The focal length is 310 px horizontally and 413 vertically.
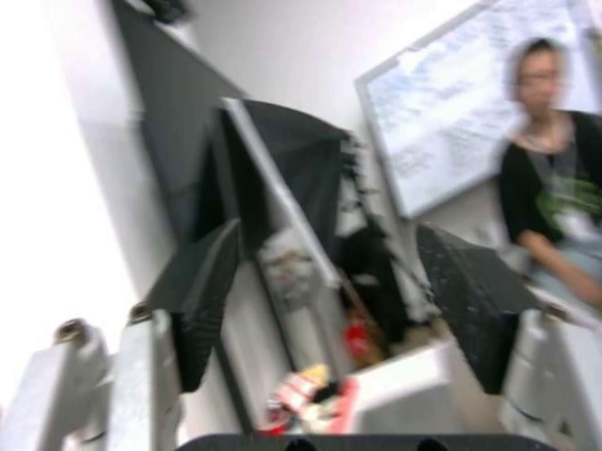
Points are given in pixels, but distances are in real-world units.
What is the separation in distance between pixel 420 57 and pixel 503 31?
0.561m

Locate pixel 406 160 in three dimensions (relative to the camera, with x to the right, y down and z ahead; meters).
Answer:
(0.792, -0.390, 2.266)

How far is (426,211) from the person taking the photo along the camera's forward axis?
239.2 cm

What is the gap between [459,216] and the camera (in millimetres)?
2380

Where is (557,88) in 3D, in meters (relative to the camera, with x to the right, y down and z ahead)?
(1.128, -0.468, 1.308)

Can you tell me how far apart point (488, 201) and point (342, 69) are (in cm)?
136.0

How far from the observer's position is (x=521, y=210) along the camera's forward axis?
147.0cm

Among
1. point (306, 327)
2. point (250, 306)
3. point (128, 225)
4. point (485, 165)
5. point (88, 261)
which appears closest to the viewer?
point (88, 261)

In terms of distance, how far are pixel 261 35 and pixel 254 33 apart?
0.057 metres

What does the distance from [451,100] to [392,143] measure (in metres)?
0.463

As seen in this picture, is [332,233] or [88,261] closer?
[88,261]

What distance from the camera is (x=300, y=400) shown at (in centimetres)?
117.3

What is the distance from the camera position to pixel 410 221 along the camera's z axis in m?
2.345

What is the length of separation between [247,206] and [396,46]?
1.683 m

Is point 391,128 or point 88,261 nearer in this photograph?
point 88,261

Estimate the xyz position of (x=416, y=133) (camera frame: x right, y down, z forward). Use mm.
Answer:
(857, -530, 2223)

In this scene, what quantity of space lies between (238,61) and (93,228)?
188.1 cm

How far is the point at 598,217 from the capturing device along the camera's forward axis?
1.402 m

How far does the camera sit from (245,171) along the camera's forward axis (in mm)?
1186

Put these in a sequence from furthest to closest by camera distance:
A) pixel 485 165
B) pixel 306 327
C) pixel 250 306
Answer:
pixel 485 165 → pixel 306 327 → pixel 250 306

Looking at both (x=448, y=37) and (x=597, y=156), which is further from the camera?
(x=448, y=37)

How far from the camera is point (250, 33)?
2348 mm

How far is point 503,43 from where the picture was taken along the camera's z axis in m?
2.066
